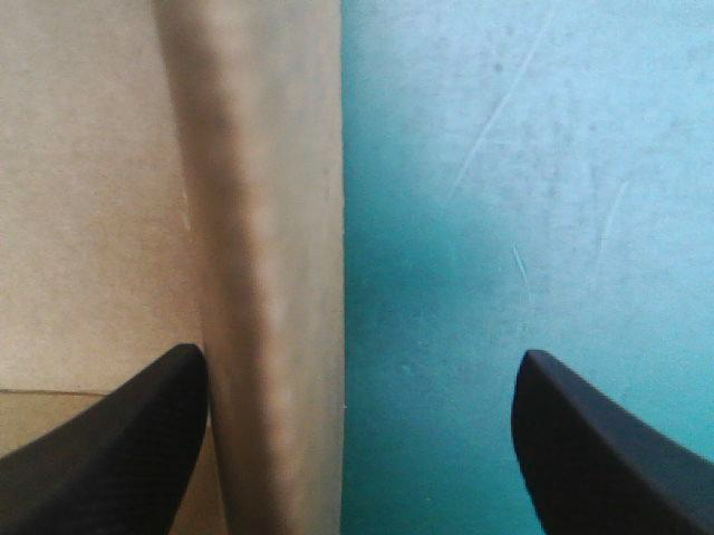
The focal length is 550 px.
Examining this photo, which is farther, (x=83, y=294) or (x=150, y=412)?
(x=83, y=294)

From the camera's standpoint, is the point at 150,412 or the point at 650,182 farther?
the point at 650,182

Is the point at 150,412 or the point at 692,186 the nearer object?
the point at 150,412

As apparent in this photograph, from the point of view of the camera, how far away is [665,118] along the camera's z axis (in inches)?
5.97

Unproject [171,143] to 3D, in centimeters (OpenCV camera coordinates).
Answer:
(-5.1, -2.7, 15.4)

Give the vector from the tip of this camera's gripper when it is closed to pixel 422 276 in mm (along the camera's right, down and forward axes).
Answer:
(18, -22, 41)

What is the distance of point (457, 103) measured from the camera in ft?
0.497

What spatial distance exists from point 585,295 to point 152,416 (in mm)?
125

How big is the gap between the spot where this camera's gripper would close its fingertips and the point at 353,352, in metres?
0.047

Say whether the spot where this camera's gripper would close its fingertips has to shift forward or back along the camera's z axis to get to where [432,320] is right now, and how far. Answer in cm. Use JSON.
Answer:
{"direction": "forward", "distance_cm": 4.4}

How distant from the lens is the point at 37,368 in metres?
0.171

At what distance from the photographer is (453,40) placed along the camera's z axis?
148 mm

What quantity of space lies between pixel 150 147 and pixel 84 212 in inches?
1.10

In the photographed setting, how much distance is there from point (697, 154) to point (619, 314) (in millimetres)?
50

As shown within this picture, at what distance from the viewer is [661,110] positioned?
5.95 inches

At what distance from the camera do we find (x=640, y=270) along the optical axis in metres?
0.161

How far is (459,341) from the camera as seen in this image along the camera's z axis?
6.60 inches

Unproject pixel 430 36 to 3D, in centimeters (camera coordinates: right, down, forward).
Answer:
(2.0, -5.5, 14.8)

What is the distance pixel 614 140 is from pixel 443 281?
0.061 meters

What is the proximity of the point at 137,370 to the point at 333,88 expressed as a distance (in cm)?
10.3

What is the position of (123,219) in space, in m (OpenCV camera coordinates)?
(-0.067, -0.007, 0.160)

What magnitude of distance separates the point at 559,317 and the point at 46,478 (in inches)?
5.44

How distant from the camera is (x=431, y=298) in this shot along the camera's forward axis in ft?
0.540

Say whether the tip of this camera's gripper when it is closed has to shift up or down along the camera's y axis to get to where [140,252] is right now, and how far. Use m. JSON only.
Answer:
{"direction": "up", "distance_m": 0.029}

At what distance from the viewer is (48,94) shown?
0.152 m
